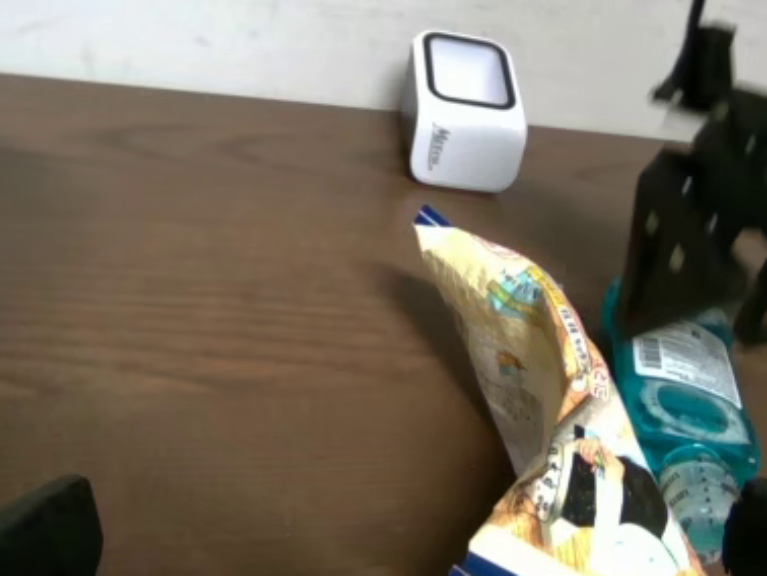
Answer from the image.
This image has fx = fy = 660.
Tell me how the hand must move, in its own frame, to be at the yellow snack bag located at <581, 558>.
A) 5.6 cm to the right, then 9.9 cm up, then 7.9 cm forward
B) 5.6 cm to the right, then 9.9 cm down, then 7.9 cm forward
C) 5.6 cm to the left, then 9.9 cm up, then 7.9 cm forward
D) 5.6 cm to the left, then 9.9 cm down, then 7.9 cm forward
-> B
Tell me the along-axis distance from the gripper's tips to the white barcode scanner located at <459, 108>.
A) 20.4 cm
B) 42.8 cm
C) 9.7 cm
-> B
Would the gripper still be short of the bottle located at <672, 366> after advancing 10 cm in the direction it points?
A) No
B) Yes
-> B
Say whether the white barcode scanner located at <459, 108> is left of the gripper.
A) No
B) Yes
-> A
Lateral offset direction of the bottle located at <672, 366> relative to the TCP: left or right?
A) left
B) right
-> B
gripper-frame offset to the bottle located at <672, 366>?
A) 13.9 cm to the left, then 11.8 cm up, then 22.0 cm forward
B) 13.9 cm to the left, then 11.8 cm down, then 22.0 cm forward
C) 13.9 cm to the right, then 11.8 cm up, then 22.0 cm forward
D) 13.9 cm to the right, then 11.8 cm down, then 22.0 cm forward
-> D
